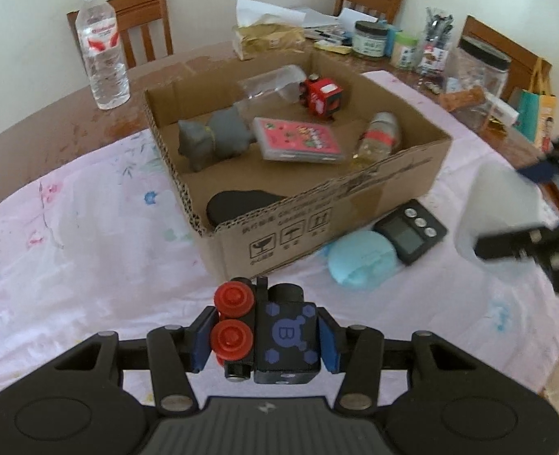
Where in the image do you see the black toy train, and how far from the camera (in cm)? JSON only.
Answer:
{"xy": [266, 337], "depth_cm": 12.7}

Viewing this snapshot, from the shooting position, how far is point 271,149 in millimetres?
273

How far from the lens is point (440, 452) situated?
39 millimetres

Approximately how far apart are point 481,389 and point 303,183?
251 millimetres

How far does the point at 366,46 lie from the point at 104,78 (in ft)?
1.653

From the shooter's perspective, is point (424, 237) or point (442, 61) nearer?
point (424, 237)

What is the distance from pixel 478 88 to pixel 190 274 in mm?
502

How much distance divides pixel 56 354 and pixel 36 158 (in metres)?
0.331

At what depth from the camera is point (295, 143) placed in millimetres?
289

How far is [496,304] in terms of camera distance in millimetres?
230

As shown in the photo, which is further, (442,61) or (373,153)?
(442,61)

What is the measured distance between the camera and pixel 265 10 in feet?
1.503

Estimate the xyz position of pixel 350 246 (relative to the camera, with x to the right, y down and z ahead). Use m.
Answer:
(0.057, 0.015, 0.239)

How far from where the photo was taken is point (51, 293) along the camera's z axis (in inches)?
8.49

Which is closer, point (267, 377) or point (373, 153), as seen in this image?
point (267, 377)

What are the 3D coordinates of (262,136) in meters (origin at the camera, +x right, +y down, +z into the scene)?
(-0.015, -0.087, 0.281)

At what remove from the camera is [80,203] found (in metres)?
0.284

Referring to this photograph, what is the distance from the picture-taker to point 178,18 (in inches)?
39.59
